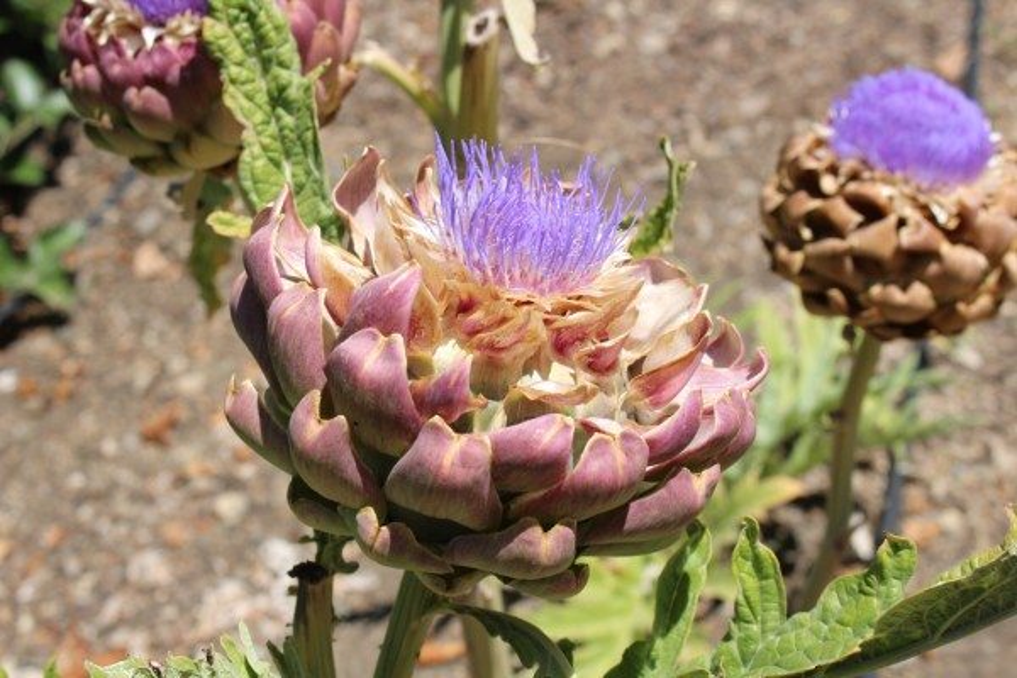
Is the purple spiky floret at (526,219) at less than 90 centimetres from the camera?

yes

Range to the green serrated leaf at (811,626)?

52.4 centimetres from the camera.

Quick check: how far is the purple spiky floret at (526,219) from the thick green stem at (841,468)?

Estimated: 32.7 centimetres.

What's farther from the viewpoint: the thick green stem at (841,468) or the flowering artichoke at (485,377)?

Probably the thick green stem.

